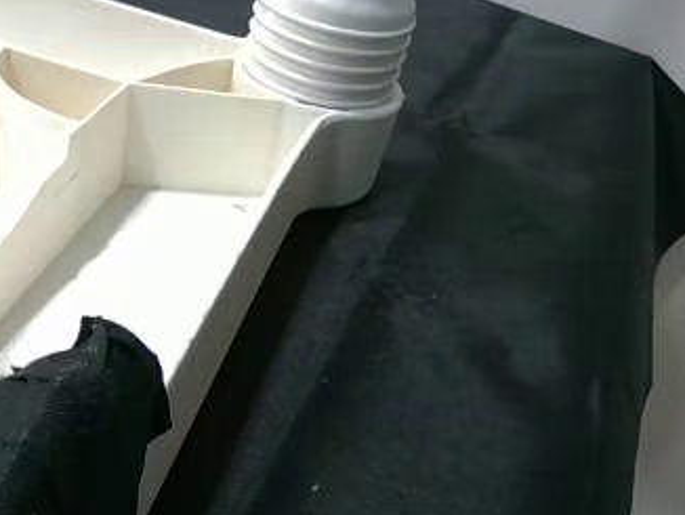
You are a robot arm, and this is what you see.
> What is the depth value of pixel column 543, row 122 in centimetres?
41.8 centimetres
> Camera distance of pixel column 492, row 452 in centimetres?
22.1 centimetres
> How far is pixel column 167, row 158 to pixel column 59, row 80 in centimetres?
3.9 centimetres
> Straight-line distance, pixel column 543, row 122 to pixel column 337, row 28 in centimetres?
17.3 centimetres
> distance camera pixel column 167, row 158
Measure in centimetres.
27.5 centimetres
> How far away from the viewer does pixel column 496, row 291 sit in centimetres?
28.6 centimetres
> From the camera's point of view, is pixel column 32, row 26 or pixel column 59, row 80 farther away?
Pixel column 32, row 26
> Quick one: depth of pixel column 337, row 28 in centimetres?
27.7 centimetres
